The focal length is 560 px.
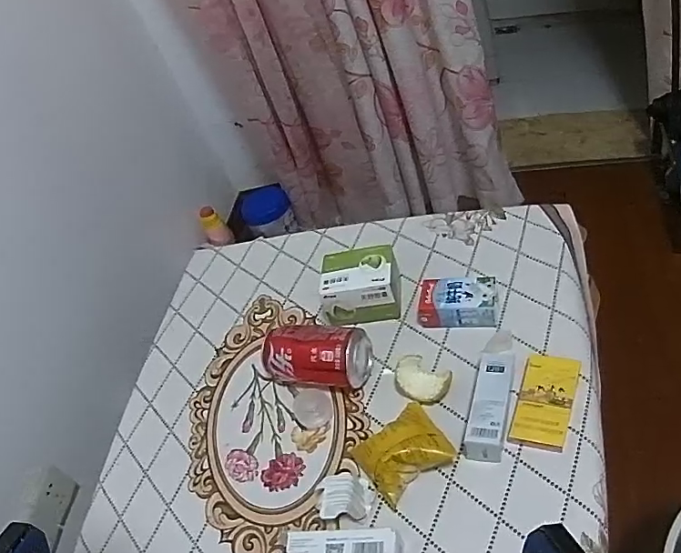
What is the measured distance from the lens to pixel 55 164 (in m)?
0.951

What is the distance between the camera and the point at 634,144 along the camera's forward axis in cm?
147.2

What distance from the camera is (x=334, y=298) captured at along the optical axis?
64.6 centimetres

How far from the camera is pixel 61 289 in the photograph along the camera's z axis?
0.924 meters

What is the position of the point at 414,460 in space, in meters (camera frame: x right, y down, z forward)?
(0.069, 0.164, 0.484)

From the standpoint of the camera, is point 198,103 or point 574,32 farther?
point 574,32

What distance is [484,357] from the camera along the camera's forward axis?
0.570m

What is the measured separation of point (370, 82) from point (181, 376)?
82.5 centimetres

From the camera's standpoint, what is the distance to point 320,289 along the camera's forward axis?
2.137 feet

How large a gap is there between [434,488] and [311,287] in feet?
1.104

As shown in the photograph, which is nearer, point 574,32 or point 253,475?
point 253,475

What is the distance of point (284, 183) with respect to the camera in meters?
1.386

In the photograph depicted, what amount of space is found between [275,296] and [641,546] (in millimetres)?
711

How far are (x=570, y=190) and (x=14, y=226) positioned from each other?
1.296m

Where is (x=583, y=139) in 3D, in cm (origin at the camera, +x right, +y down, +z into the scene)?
(72.6, -42.9, 154.7)

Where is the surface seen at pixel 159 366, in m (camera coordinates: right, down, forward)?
(-0.245, 0.119, 0.730)

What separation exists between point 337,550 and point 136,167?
100.7 cm

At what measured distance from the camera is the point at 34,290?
85.9 centimetres

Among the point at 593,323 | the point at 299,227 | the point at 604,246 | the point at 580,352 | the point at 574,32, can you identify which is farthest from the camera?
the point at 574,32

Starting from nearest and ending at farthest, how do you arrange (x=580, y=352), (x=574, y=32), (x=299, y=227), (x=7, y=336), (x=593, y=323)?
(x=580, y=352), (x=593, y=323), (x=7, y=336), (x=299, y=227), (x=574, y=32)

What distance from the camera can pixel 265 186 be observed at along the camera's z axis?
58.64 inches

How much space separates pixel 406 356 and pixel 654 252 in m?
0.881

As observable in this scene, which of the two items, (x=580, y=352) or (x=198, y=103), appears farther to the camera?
(x=198, y=103)
